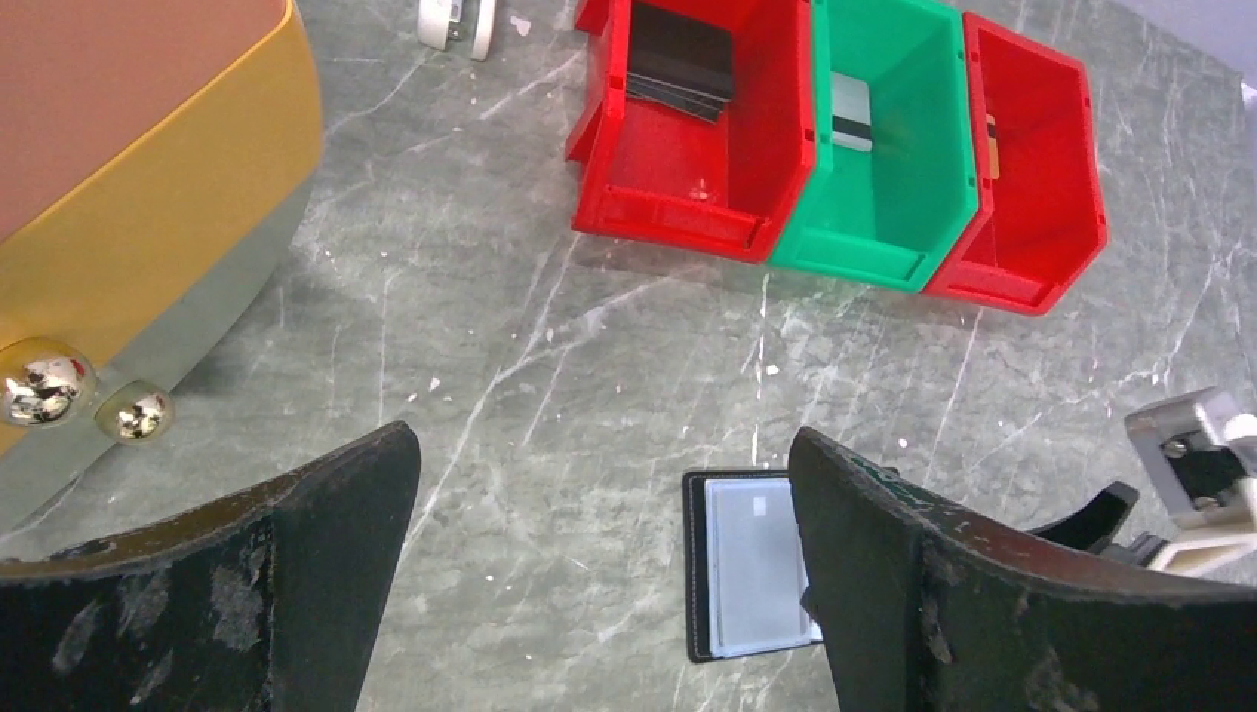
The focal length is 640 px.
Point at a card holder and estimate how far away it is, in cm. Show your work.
Position in the image: (747, 619)
Opposite edges: (727, 470), (755, 652)
Apparent size = sqrt((755 - 727)**2 + (652 - 470)**2) = 184 px
Actual size ~ 10.3 cm
Depth = focal length * actual size / apparent size = 640 * 10.3 / 184 = 35.8 cm
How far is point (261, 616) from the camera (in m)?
0.085
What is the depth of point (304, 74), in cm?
18.3
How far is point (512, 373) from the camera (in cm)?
34.5
